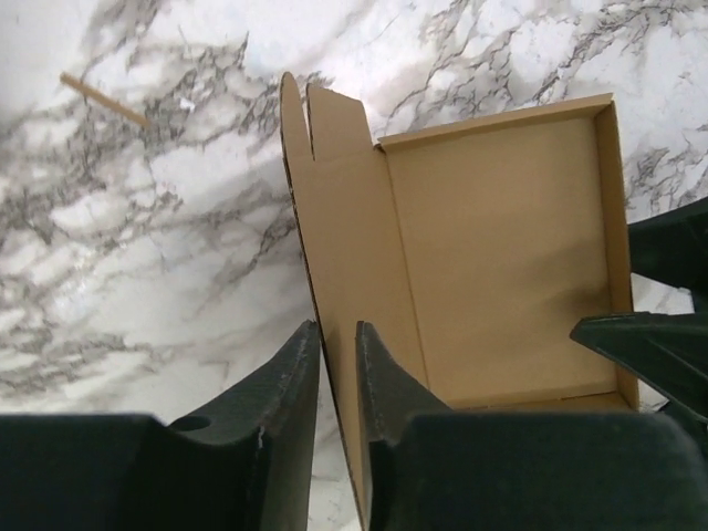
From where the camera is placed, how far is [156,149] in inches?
11.12

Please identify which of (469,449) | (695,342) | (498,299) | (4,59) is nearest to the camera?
(469,449)

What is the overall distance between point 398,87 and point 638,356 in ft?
0.732

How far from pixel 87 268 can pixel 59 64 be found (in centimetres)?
11.3

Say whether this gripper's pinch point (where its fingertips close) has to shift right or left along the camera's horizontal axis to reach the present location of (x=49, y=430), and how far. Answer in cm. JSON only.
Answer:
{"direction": "left", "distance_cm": 1.6}

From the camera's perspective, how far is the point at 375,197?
10.42 inches

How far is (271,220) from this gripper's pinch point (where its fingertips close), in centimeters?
17.2

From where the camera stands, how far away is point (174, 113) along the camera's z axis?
284 millimetres

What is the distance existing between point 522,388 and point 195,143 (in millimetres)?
271

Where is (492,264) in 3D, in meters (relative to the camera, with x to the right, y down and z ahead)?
(0.092, 0.000, 0.317)

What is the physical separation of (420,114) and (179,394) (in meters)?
0.244

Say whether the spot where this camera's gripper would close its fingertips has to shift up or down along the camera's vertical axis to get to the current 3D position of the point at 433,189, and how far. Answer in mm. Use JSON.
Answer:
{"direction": "up", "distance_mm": 70}

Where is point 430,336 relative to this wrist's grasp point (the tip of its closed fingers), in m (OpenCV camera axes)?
(0.059, 0.029, 0.185)

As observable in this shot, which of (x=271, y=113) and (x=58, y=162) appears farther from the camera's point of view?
(x=271, y=113)

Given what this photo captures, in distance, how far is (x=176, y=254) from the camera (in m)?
0.289

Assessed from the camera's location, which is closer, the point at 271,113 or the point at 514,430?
the point at 514,430

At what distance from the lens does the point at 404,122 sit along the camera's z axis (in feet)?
1.089

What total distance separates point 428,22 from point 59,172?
254mm

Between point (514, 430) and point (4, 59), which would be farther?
point (4, 59)

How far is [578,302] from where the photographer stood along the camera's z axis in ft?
1.030

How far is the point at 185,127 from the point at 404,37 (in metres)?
0.160

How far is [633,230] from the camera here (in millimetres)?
295

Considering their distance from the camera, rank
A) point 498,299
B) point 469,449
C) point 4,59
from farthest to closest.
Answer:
point 498,299, point 4,59, point 469,449

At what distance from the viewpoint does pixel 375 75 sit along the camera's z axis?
1.060ft

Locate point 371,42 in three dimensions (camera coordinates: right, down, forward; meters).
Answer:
(0.012, -0.149, 0.321)

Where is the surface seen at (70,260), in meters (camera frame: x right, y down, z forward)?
(-0.160, -0.003, 0.271)

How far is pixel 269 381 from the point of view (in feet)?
0.312
